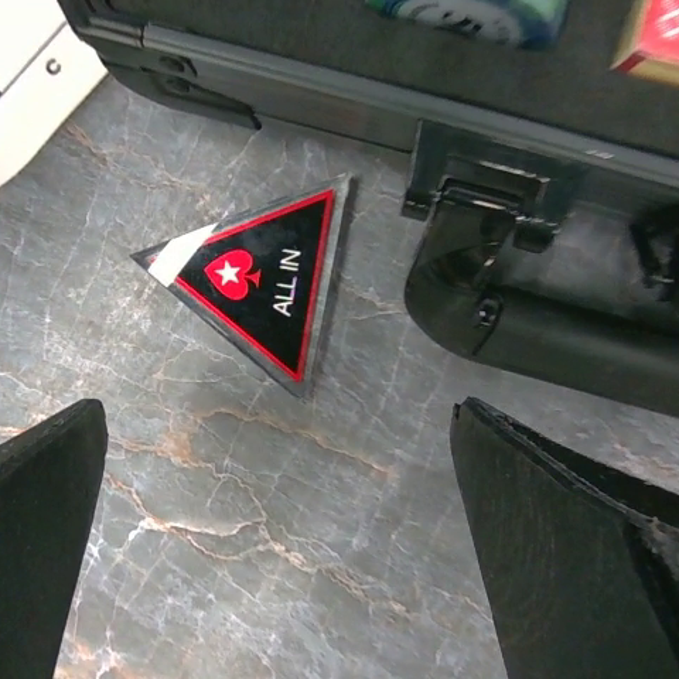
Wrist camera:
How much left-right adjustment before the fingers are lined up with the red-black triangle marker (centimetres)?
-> 0.9cm left
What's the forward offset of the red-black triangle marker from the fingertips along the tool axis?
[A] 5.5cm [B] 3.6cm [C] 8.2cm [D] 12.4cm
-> A
